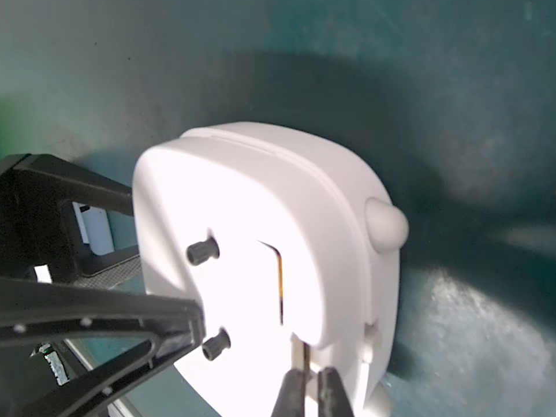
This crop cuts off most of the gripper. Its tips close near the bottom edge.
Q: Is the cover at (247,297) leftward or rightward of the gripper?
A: Left
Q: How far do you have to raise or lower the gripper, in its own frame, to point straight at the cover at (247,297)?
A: 0.7cm up
